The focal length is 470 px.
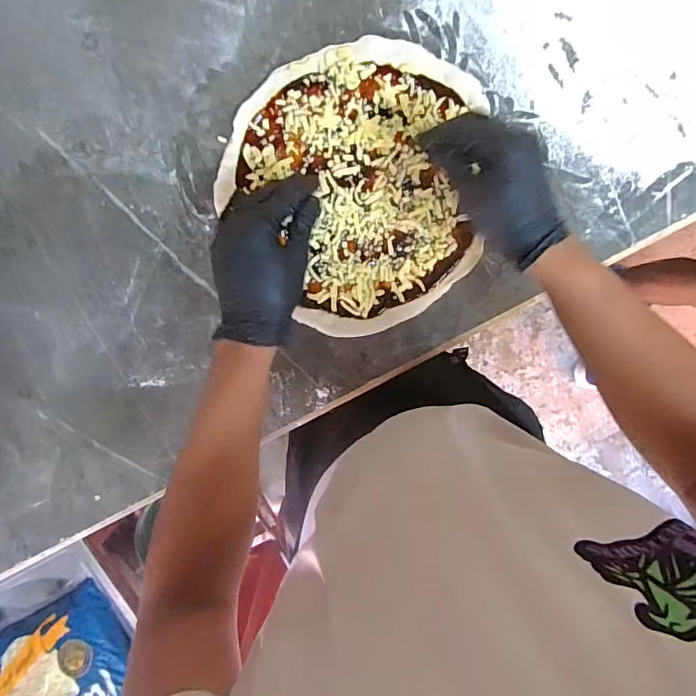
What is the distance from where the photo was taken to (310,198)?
1.429 feet

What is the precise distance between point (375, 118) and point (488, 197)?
0.174 m

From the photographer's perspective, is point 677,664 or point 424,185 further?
point 424,185

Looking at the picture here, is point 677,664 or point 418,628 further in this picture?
point 418,628

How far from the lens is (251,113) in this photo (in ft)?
1.679

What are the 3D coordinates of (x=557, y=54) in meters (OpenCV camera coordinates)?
(0.224, -0.314, 0.507)

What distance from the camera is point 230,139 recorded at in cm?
51.6

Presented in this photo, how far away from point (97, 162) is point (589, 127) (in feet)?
1.791

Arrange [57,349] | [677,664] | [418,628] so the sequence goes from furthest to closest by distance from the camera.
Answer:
[57,349] > [418,628] > [677,664]

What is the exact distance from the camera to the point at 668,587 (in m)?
0.240

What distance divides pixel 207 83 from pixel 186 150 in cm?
7.2

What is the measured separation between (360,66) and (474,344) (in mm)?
1100

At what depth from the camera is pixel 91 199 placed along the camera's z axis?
53.3 cm

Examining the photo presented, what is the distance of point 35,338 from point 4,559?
27.6 centimetres

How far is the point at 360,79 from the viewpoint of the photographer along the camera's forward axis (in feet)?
1.649

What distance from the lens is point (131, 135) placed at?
522 mm

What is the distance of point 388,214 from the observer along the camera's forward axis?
52.7 cm

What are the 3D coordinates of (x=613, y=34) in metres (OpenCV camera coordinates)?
(0.286, -0.338, 0.511)

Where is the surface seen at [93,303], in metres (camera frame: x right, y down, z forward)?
(-0.296, -0.051, 0.549)

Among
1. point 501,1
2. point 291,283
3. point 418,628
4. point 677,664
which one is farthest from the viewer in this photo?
point 501,1

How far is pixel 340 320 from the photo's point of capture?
21.44 inches

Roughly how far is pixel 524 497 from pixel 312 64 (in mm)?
470
